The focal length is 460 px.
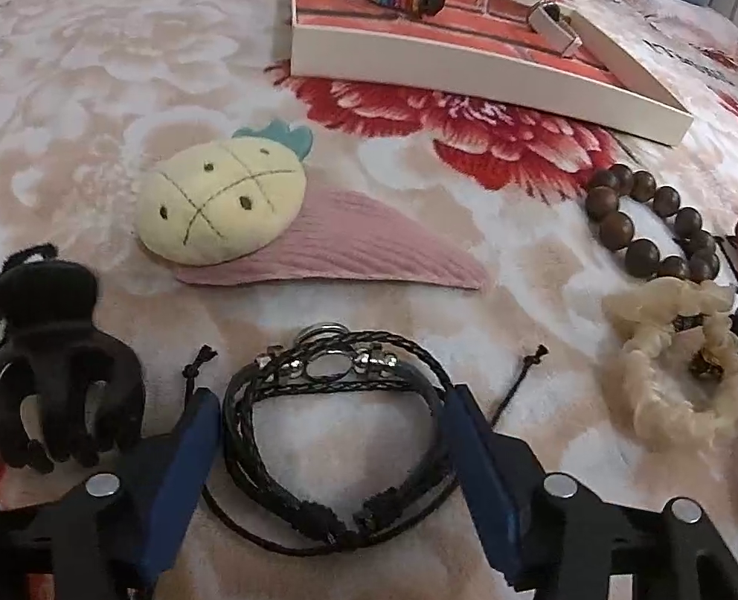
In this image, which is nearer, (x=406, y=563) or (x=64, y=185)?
(x=406, y=563)

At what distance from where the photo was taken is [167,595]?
0.295 ft

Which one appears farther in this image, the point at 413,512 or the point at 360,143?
the point at 360,143

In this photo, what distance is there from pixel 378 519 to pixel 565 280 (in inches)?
5.11

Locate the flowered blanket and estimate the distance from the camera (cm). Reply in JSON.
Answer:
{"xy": [47, 121], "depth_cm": 19.2}

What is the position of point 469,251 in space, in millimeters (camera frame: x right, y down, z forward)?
(41, -20, 186)

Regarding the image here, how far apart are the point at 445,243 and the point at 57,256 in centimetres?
15.1

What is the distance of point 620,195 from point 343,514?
0.768 feet

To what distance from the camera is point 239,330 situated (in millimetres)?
145

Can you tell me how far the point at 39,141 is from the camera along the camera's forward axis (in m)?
0.183

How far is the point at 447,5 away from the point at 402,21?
0.109 meters

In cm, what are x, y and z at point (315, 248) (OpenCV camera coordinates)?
(-1.8, -1.7, 14.9)

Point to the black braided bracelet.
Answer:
[338,449]

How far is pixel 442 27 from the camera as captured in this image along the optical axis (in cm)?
35.6

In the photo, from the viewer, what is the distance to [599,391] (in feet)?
0.501

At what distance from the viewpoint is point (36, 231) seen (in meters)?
0.151

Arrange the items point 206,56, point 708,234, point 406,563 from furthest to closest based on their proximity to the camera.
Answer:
point 206,56
point 708,234
point 406,563

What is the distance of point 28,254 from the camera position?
5.64 inches

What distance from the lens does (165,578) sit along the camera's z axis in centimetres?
9.3
